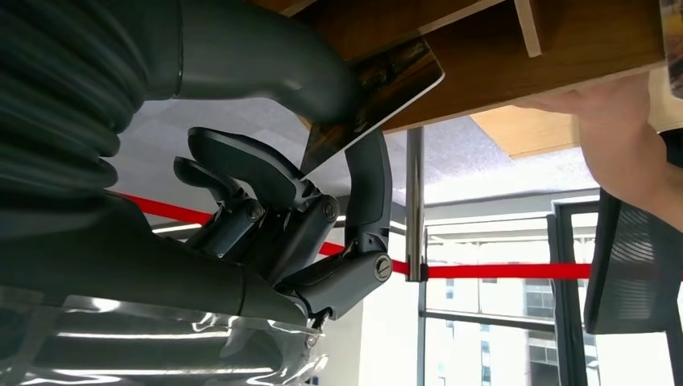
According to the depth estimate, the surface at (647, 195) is 0.379 m from the camera.
